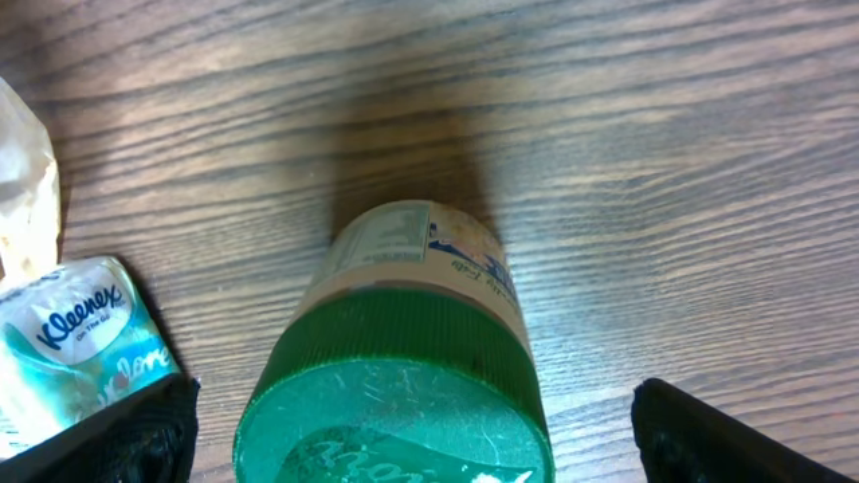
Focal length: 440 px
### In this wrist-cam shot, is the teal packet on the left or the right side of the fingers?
Left

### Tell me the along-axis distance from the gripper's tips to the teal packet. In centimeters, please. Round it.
4 centimeters

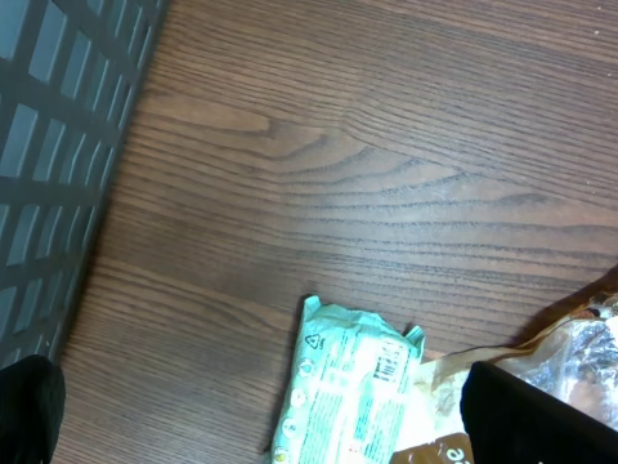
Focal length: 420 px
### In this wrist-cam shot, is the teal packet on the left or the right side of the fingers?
Right

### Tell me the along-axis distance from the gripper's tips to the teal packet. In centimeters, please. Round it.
13 centimeters

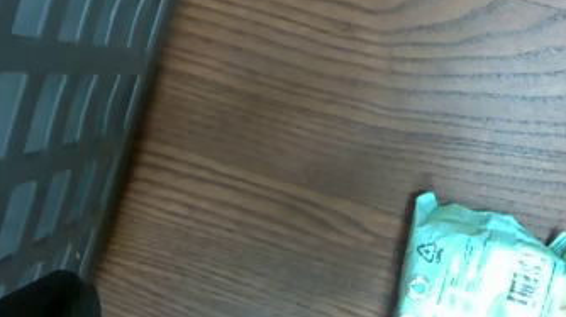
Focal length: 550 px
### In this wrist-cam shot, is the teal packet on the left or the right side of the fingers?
Right

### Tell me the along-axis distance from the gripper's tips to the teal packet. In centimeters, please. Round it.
13 centimeters

